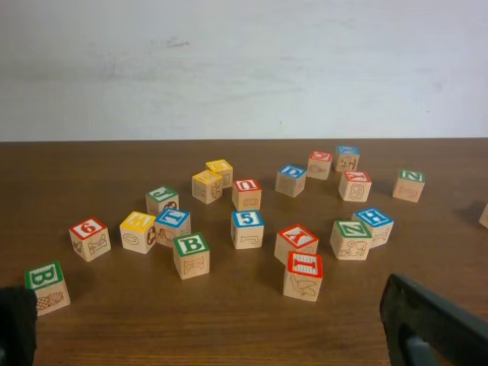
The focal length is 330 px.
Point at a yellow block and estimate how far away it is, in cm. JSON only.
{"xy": [138, 222], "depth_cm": 35.9}
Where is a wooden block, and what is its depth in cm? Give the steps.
Pixel: (190, 244)
Edge pixels: (186, 234), (196, 275)
Size in pixels = sqrt((196 - 186)^2 + (275 - 234)^2) = 42 px
Actual size ≈ 4.1 cm
Depth = focal length * actual size / size in pixels = 330 * 4.1 / 42 = 32.2 cm
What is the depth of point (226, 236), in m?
0.384
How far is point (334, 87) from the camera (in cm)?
57.7
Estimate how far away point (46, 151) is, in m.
0.597
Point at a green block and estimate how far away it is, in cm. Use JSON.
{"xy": [43, 276], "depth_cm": 29.3}
